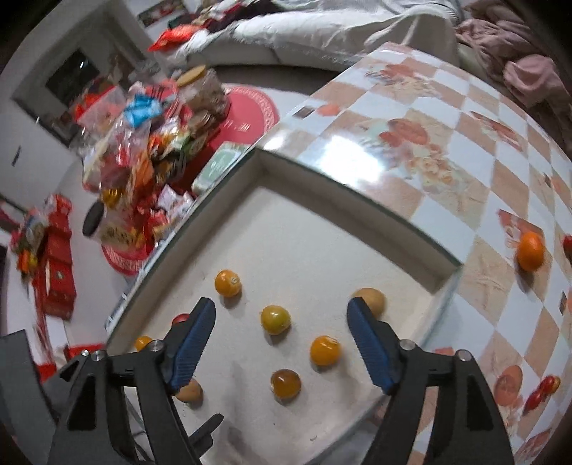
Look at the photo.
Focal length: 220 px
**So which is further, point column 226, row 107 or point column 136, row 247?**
point column 226, row 107

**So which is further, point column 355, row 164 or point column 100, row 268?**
point column 100, row 268

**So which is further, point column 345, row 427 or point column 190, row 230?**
point column 190, row 230

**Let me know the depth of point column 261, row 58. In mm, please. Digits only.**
1081

